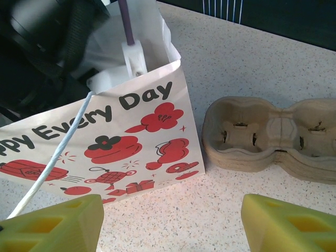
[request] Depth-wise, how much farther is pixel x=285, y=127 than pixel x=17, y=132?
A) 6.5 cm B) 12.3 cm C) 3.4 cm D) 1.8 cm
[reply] B
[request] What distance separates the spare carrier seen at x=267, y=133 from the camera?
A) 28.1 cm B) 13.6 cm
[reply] A
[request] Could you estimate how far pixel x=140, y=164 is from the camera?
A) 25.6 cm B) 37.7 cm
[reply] A
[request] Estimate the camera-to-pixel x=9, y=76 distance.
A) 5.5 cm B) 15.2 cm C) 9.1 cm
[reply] B
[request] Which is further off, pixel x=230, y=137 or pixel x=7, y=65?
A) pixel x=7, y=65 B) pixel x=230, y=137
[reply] B
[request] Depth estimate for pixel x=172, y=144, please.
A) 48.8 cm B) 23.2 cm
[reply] B
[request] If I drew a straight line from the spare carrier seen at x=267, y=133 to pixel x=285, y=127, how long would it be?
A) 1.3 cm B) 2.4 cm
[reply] B
